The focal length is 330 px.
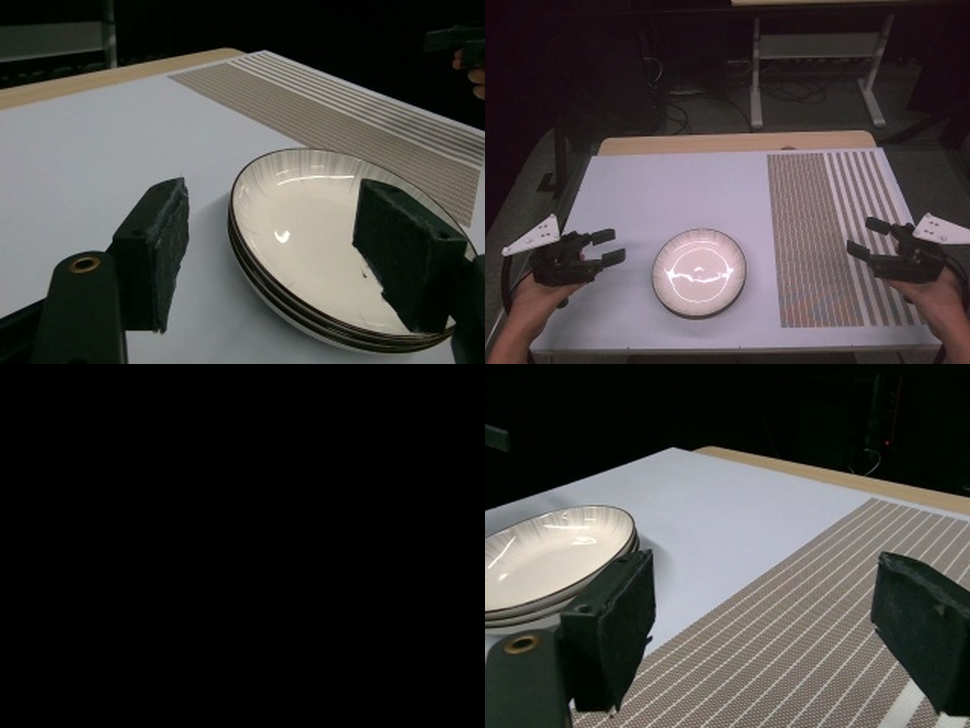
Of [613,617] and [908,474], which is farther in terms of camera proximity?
[908,474]

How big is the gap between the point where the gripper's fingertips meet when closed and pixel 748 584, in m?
0.203

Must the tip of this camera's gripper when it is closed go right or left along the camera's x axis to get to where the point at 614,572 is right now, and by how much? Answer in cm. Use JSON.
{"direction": "left", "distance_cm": 3.8}

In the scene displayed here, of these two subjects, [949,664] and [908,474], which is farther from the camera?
[908,474]

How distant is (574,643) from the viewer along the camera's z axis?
0.064 meters

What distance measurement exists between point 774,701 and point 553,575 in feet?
0.846

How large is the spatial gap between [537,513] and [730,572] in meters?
0.361

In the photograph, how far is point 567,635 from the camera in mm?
64

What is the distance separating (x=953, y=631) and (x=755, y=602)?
0.228 meters

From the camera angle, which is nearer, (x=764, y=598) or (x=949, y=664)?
(x=949, y=664)

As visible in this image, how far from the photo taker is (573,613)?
0.207 feet

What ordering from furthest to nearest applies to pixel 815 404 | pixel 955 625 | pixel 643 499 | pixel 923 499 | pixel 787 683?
pixel 815 404 → pixel 643 499 → pixel 923 499 → pixel 787 683 → pixel 955 625

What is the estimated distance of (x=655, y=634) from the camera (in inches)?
10.75

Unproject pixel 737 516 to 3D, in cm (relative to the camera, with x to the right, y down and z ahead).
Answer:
(1.3, -3.9, 43.4)

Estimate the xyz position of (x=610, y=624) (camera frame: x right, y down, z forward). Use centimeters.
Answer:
(-2.4, 1.6, 6.7)

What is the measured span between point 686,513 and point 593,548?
0.449 feet

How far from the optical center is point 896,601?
8.5 centimetres

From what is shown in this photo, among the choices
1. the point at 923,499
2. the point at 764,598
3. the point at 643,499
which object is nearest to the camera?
the point at 764,598

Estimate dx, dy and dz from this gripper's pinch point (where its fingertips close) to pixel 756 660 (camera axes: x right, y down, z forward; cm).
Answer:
(1.1, 7.6, 12.6)

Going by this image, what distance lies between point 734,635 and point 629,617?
0.194 metres

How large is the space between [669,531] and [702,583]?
12.3 centimetres

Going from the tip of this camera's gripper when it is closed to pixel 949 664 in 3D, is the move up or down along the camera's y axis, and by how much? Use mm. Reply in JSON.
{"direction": "down", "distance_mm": 18}

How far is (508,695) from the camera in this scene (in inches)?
1.93

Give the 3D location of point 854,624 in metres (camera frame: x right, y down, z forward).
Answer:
(0.099, 0.061, 0.255)

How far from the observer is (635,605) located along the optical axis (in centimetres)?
8.1

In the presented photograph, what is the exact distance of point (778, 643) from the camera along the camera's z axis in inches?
9.81

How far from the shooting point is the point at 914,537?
34.5cm
